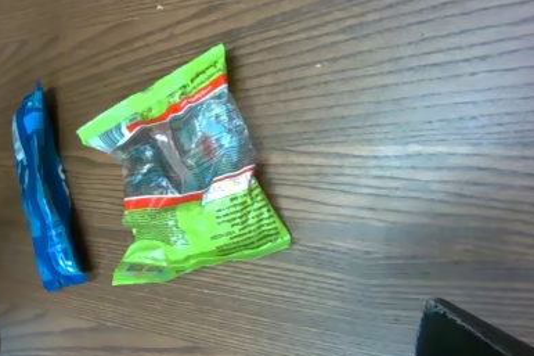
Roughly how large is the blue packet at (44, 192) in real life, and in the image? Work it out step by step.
Real size ≈ 18.7 cm
Endpoints: (24, 97), (64, 286)
Size in the image = sqrt((64 - 24)^2 + (286 - 97)^2) = 193 px
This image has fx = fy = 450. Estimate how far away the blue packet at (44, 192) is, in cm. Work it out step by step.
Depth = focal length * real size / size in the image = 450 * 18.7 / 193 = 43.6 cm
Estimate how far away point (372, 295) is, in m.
0.31
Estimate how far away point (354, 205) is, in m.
0.32
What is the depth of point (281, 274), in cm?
33.9
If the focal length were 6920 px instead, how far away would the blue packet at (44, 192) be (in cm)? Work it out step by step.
Depth = focal length * real size / size in the image = 6920 * 18.7 / 193 = 670.5 cm
